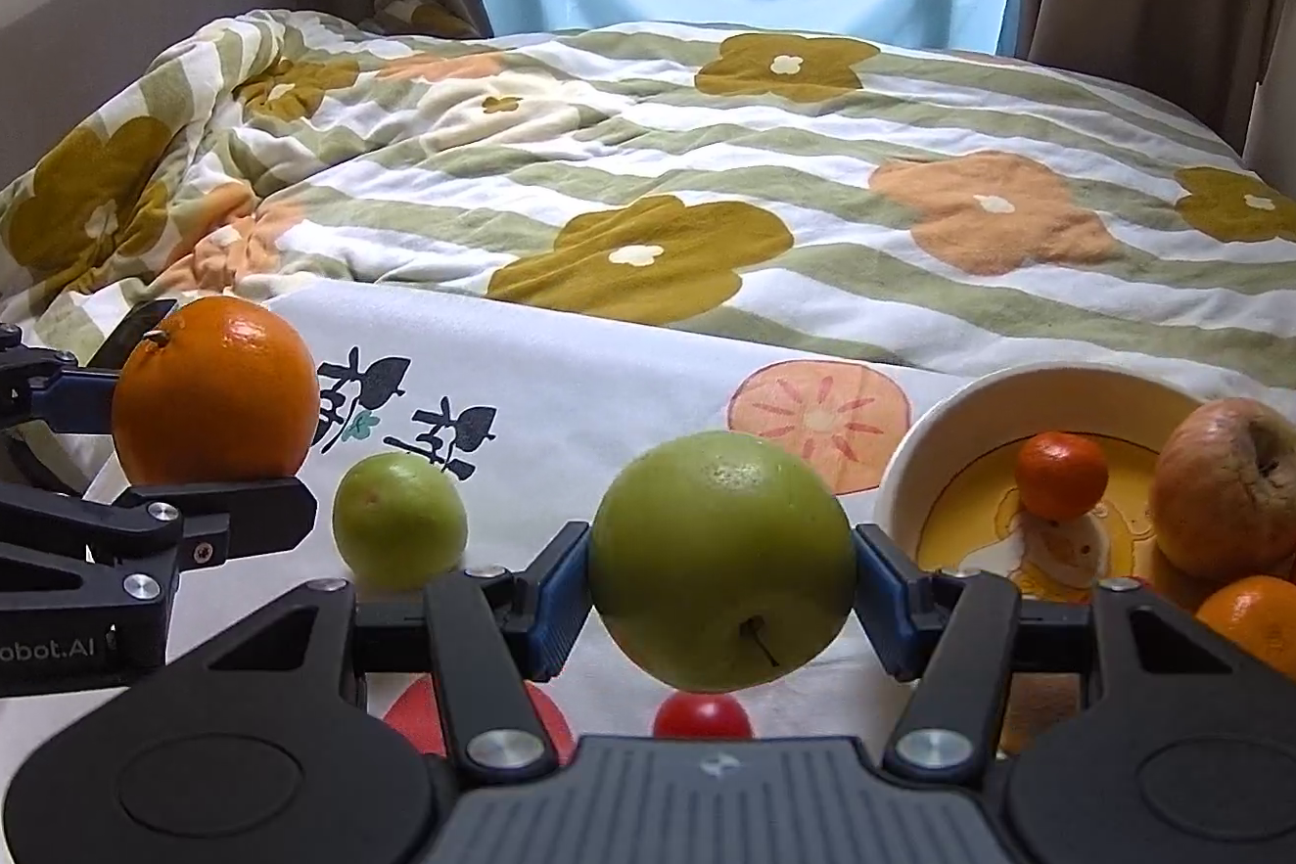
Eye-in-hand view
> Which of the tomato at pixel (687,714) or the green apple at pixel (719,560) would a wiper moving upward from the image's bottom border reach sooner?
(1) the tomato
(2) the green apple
(1)
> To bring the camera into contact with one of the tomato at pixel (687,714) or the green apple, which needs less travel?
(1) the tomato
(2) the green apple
(2)
